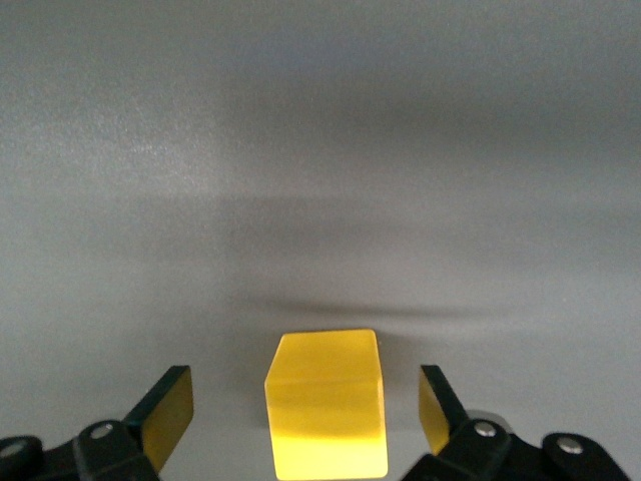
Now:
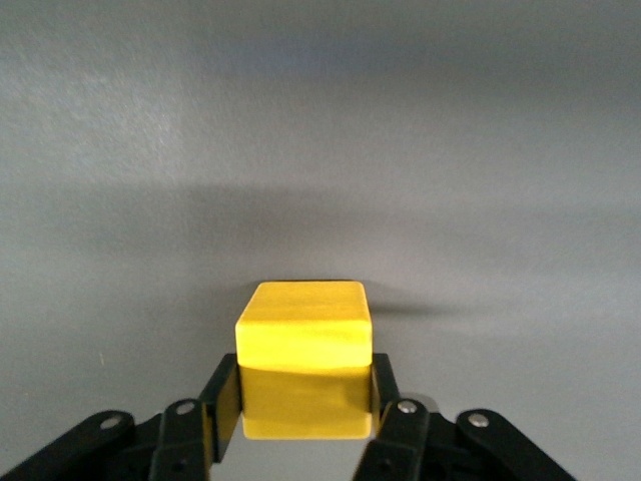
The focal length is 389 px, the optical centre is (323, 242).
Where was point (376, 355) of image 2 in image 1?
on the gripper
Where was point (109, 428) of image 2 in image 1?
on the gripper
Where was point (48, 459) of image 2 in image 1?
on the gripper
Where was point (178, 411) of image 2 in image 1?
on the gripper
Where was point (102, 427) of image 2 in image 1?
on the gripper
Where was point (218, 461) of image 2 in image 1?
on the gripper
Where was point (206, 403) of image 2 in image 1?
on the gripper
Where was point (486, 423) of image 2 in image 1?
on the gripper
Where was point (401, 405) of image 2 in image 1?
on the gripper
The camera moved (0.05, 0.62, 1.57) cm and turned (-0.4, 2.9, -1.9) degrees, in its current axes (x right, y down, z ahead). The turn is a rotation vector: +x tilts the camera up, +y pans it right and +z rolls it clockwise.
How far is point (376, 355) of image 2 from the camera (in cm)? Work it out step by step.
In image 1: it moves with the camera, so can't triangulate
Depth by eye: about 15.5 cm
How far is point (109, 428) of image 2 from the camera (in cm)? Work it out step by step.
In image 1: it moves with the camera, so can't triangulate
Depth by eye: about 10.5 cm
